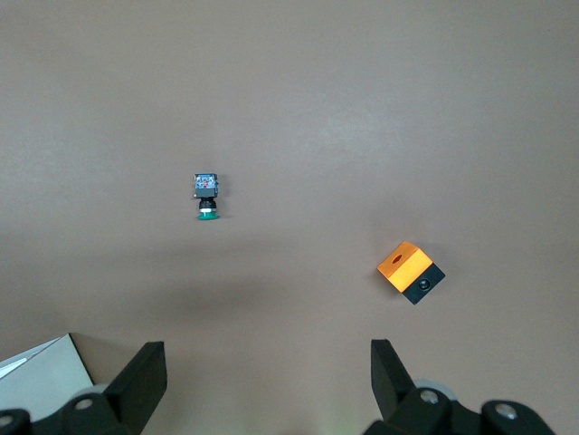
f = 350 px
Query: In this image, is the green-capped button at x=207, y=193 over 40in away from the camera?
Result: No
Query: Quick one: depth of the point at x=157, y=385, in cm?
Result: About 14.9cm
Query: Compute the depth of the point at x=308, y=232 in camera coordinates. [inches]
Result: About 24.9in
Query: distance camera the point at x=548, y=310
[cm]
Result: About 64.9cm
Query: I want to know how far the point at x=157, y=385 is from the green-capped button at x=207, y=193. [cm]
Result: About 47.2cm
